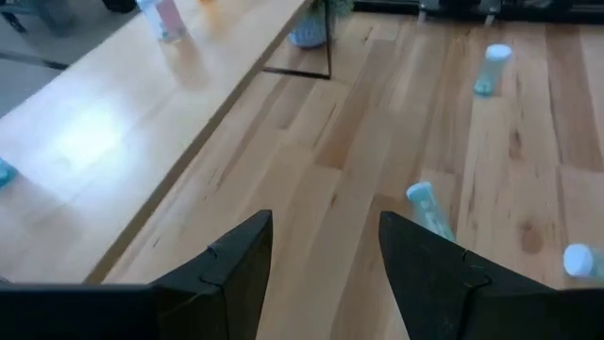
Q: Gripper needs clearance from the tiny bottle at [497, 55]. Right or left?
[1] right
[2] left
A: 2
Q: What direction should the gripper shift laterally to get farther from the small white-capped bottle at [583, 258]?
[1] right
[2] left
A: 2
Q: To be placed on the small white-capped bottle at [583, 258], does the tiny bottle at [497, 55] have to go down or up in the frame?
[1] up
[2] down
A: 2
